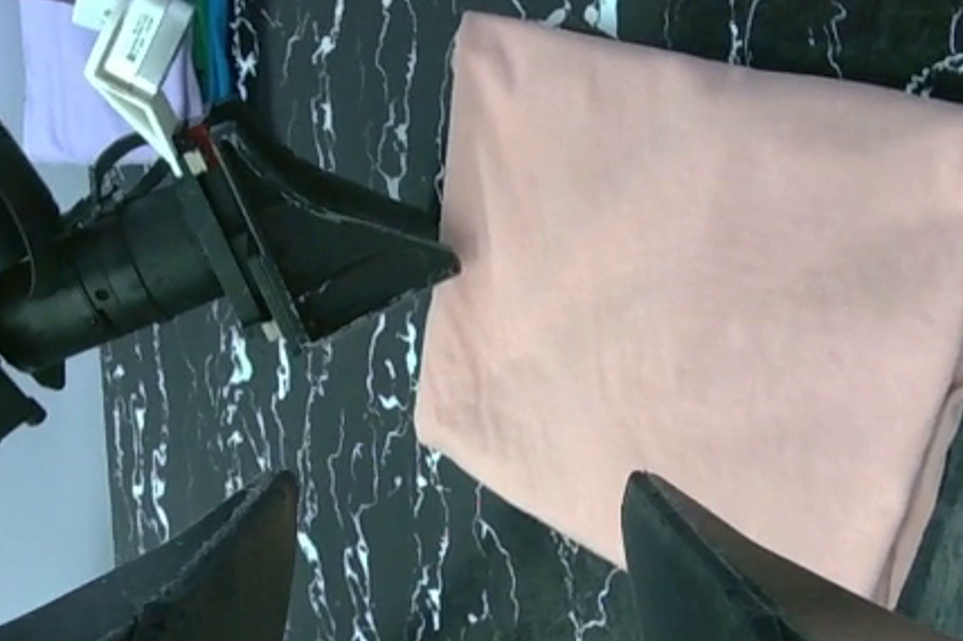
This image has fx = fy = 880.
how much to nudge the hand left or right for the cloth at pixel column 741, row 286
10.1cm right
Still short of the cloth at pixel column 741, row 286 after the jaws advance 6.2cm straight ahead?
Yep
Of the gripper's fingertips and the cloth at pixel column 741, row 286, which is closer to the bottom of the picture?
The gripper's fingertips
